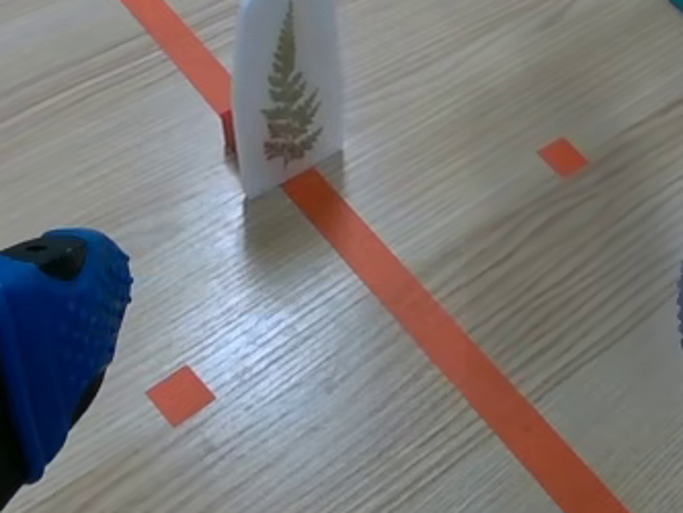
Q: Is the point at (388, 405) at a shallower depth than the point at (649, 37)? (Y/N)
A: Y.
Q: Is the point at (446, 60) at a shallower depth than the point at (347, 302)? (Y/N)
A: N.
Q: Is the point at (643, 40) at a shallower depth than the point at (355, 446)? (Y/N)
A: N.
